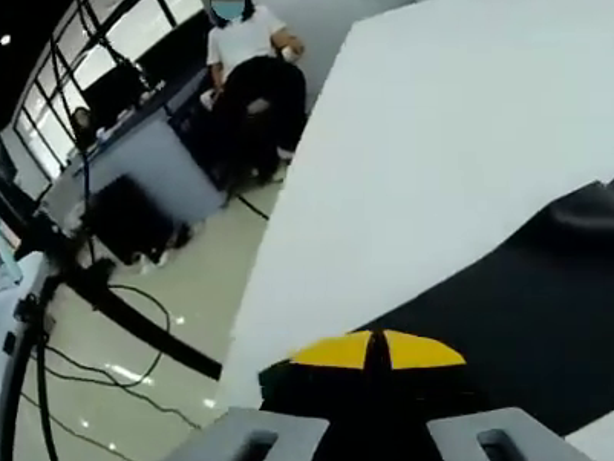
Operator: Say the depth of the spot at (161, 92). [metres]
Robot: approximately 1.96m
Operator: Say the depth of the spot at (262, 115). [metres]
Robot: approximately 1.60m
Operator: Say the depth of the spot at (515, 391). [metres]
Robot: approximately 0.11m
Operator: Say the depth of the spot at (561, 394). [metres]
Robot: approximately 0.10m
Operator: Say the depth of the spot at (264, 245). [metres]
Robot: approximately 0.28m
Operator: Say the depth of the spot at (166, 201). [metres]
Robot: approximately 1.94m
